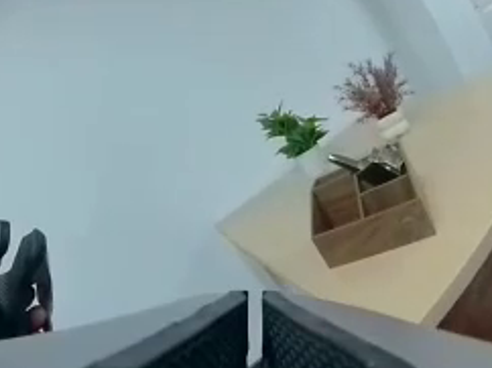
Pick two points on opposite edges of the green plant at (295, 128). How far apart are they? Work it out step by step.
Real size ≈ 17.5 cm
Endpoints: (281, 107), (309, 149)
Size in the image = √((309 - 281)² + (149 - 107)²) = 50 px
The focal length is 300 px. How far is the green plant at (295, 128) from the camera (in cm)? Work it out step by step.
Depth = focal length · real size / size in the image = 300 · 17.5 / 50 = 105.0 cm
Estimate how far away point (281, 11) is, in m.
1.448
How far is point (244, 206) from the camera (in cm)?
122.5
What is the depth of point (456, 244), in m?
0.371
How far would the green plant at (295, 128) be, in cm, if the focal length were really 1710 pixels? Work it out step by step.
Depth = focal length · real size / size in the image = 1710 · 17.5 / 50 = 598.5 cm
